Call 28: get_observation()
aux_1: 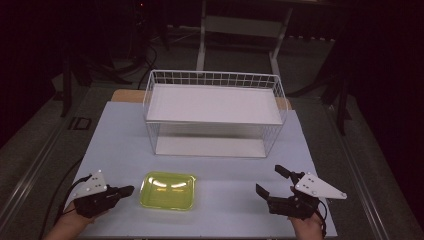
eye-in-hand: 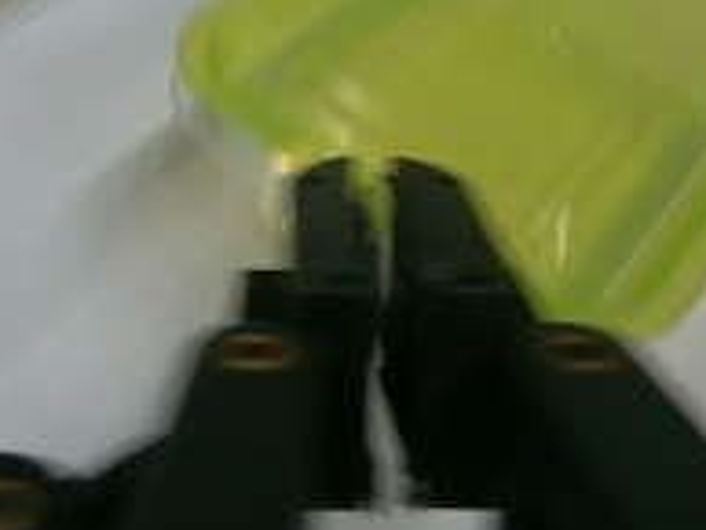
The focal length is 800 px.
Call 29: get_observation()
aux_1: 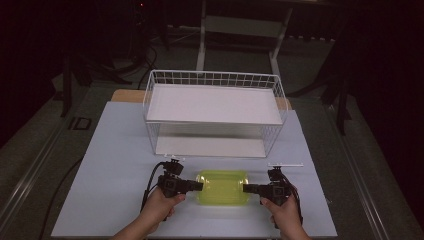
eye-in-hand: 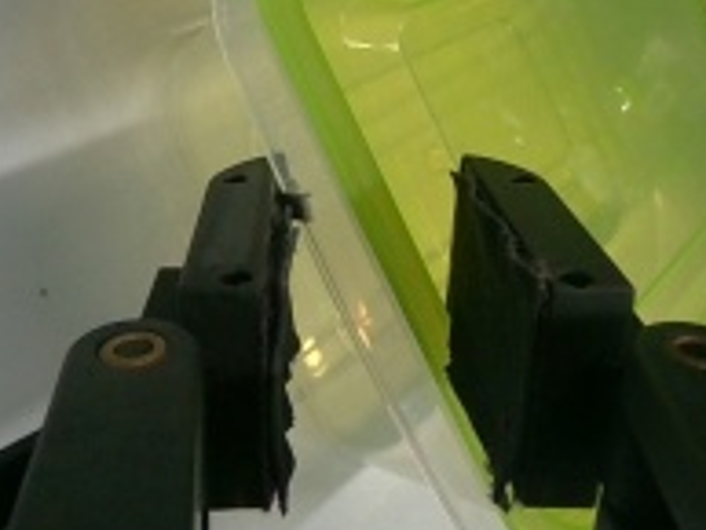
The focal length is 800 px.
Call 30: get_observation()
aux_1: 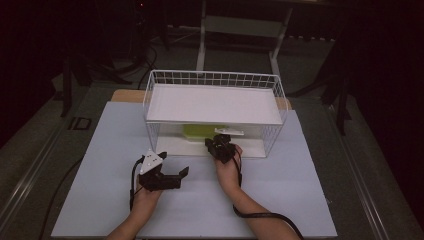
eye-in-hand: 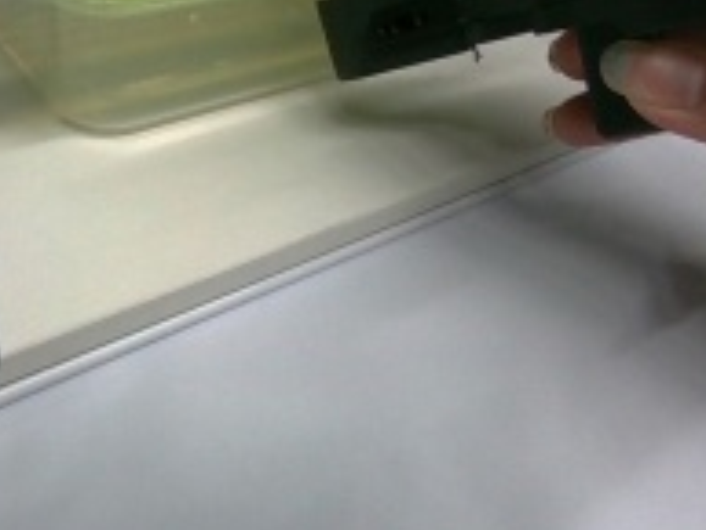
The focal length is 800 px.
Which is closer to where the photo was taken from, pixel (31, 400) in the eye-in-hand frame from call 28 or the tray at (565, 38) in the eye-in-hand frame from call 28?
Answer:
The closer one is pixel (31, 400) in the eye-in-hand frame from call 28.
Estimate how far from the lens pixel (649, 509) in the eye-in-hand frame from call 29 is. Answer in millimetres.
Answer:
It's about 71 mm away.
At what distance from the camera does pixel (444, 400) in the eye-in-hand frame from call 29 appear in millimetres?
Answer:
Pixel (444, 400) in the eye-in-hand frame from call 29 sits about 97 mm away.
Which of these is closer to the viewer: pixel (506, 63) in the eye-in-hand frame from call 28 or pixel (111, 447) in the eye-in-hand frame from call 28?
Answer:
That's pixel (111, 447) in the eye-in-hand frame from call 28.
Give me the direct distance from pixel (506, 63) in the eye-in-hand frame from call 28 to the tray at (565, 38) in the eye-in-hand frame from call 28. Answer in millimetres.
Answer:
It's about 25 mm.
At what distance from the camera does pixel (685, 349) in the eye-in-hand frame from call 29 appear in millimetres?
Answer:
About 74 mm.
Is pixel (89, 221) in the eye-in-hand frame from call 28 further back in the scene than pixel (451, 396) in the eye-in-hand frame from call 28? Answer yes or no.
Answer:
Yes
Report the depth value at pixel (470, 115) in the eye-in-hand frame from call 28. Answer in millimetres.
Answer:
Estimated at 212 mm.
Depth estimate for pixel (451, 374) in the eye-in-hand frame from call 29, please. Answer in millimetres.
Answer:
Maybe 98 mm.
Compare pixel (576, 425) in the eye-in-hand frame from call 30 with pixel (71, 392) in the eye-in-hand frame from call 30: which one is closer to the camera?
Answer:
That's pixel (71, 392) in the eye-in-hand frame from call 30.
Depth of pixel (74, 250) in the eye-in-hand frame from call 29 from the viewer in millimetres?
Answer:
Depth: 125 mm.
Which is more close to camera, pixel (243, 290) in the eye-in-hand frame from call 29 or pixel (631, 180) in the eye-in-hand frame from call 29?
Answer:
That would be pixel (243, 290) in the eye-in-hand frame from call 29.
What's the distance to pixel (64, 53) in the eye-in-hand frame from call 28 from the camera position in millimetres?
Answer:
Roughly 221 mm.
